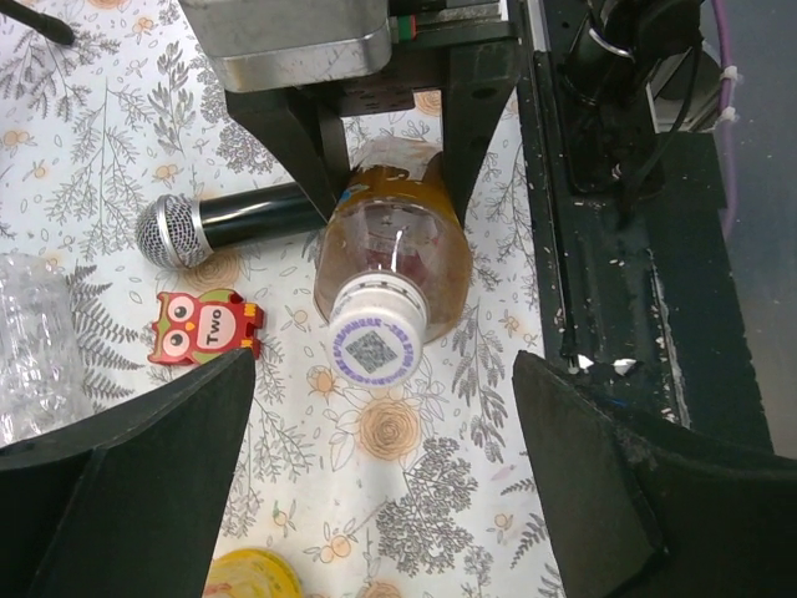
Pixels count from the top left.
Suppose someone insists the bottle at pixel <394, 258> is not closer to the camera than the black microphone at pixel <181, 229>. Are they wrong or right?
=> wrong
Which of the gripper's sides, right or left, faces away from the owl block at pixel <194, 329> from the wrist camera's view?
=> right
If the photo were read like a map with north at the top, which of the owl block at pixel <194, 329> or the black microphone would be further south?
=> the owl block
If you scanned the image starting at its right edge, which would you reach last, the black microphone or the bottle at pixel <394, 258>?
=> the black microphone
If this photo were flipped top to bottom, would the black microphone appear to the right or left of the bottle at pixel <394, 258>?
=> left
When painting this scene from back to front, would the black microphone be painted after the bottle at pixel <394, 258>?
=> no
